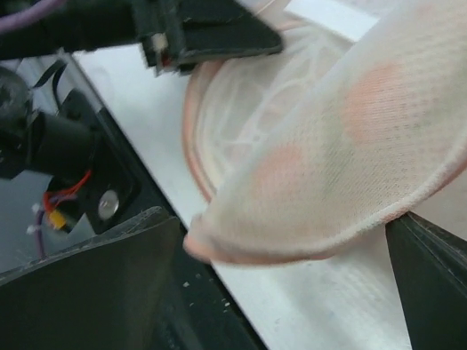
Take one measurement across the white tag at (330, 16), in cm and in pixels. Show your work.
Real size ≈ 2.3 cm
Edge pixels: (325, 29), (337, 1)
Size in the image = sqrt((337 - 325)^2 + (29 - 1)^2) = 30 px
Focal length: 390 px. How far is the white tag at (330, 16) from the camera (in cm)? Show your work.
Depth = focal length * real size / size in the image = 390 * 2.3 / 30 = 29.9 cm
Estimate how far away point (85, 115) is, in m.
0.442
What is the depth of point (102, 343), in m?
0.093
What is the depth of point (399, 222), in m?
0.132
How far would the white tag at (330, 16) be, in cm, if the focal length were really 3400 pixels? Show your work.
Depth = focal length * real size / size in the image = 3400 * 2.3 / 30 = 260.7 cm
